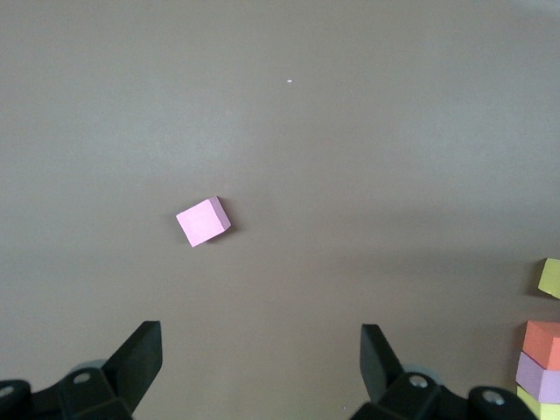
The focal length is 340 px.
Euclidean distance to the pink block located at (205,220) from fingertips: 0.411m
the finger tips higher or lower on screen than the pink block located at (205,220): lower
